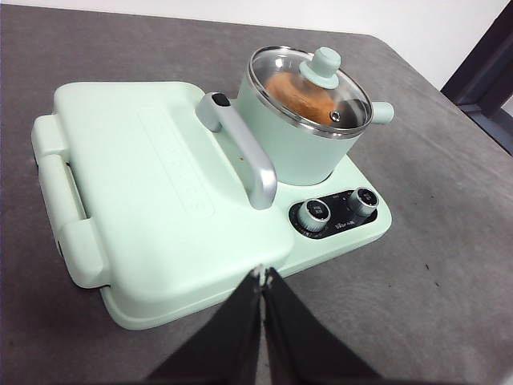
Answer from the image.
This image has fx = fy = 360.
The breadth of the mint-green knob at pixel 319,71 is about 4.4 cm.
